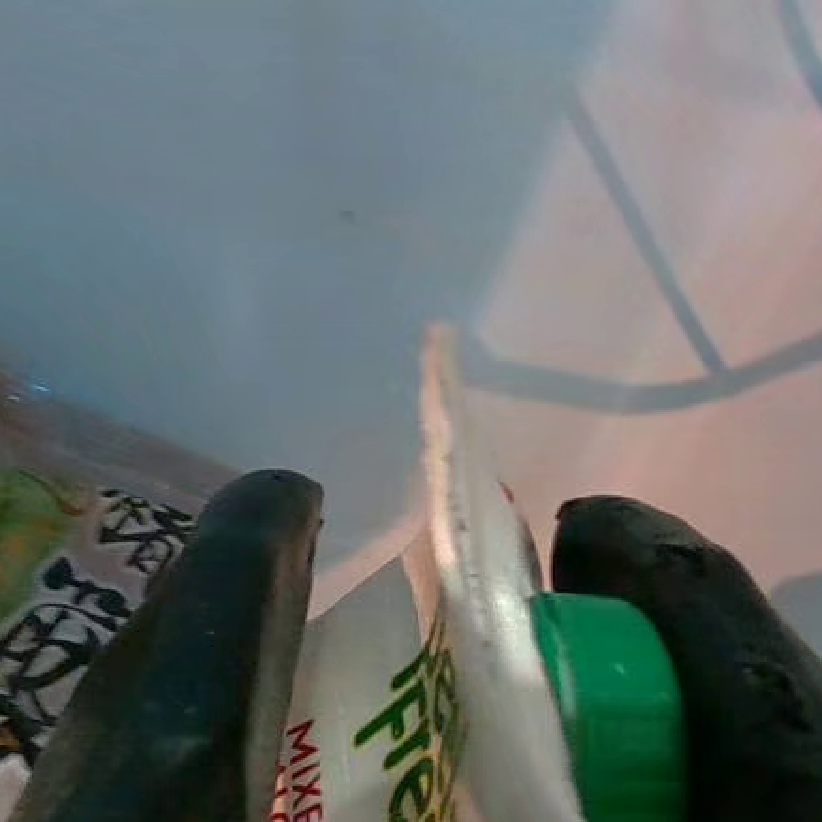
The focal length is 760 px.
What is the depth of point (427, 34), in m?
0.137
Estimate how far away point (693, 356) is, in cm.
16.1
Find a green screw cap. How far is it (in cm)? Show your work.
Pixel: (608, 663)
Edge pixels: (570, 751), (683, 722)
Size in the image = sqrt((683 - 570)^2 + (751 - 722)^2) = 117 px
Real size ≈ 1.0 cm
Depth = focal length * real size / size in the image = 760 * 1.0 / 117 = 6.5 cm
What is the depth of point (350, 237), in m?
0.156
